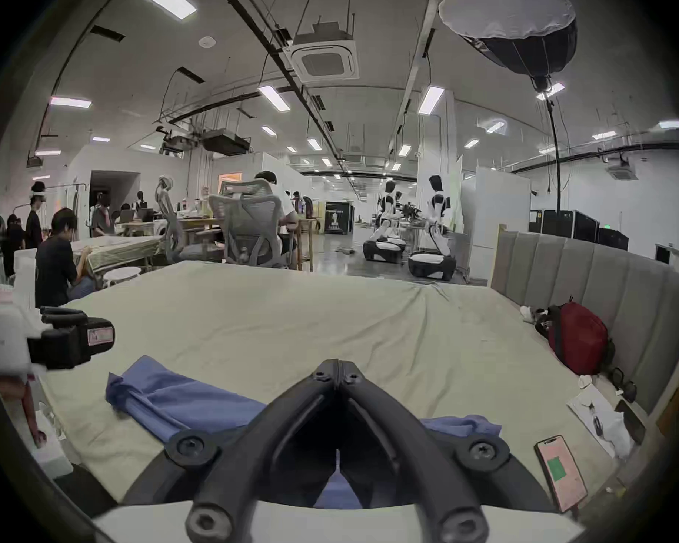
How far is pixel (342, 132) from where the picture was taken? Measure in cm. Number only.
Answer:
701.6
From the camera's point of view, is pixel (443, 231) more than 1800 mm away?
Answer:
Yep.
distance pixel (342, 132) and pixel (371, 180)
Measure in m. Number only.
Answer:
2.284
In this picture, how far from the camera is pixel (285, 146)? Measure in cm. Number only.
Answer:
725.9
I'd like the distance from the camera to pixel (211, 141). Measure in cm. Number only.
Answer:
499.2
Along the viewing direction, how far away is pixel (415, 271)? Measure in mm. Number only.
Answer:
2988
